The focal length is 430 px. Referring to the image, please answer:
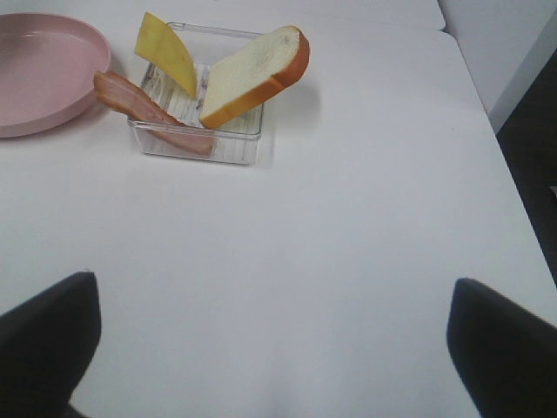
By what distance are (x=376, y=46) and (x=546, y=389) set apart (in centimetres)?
59.7

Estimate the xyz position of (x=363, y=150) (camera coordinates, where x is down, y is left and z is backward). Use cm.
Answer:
(-4.9, -9.5, -48.8)

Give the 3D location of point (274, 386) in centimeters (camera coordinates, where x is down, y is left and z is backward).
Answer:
(14.2, 0.3, -32.3)

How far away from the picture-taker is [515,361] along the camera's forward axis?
0.094m

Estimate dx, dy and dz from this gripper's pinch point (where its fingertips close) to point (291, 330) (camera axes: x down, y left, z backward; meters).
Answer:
(0.079, -0.010, -0.230)

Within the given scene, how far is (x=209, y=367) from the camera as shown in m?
0.328

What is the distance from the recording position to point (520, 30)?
494mm

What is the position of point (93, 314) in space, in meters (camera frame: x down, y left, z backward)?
(0.032, 0.048, -0.115)

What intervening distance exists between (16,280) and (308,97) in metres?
0.362

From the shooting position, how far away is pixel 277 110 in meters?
0.519

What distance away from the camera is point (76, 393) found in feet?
1.019

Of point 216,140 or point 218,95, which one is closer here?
point 216,140

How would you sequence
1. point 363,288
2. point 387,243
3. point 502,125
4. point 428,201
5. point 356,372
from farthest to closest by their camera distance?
1. point 502,125
2. point 428,201
3. point 387,243
4. point 363,288
5. point 356,372

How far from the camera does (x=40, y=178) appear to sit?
1.399 feet

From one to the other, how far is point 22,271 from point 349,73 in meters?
0.434

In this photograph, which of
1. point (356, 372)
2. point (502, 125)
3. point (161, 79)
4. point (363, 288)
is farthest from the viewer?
point (502, 125)

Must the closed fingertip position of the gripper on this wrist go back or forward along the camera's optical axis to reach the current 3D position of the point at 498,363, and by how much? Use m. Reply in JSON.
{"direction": "back", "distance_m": 0.021}

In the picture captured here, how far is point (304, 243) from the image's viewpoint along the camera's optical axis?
0.404 meters

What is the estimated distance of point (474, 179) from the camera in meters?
0.472

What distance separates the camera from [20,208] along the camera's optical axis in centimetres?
40.3

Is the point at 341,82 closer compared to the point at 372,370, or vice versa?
the point at 372,370

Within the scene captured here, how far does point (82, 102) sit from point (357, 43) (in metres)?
0.376

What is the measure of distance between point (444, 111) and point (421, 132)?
0.054 m

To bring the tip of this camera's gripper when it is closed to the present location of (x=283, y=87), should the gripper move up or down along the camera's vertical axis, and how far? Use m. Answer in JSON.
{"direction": "up", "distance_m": 0.136}

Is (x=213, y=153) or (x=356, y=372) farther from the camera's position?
(x=213, y=153)

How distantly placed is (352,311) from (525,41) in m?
0.359

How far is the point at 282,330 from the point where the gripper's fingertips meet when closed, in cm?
24.3
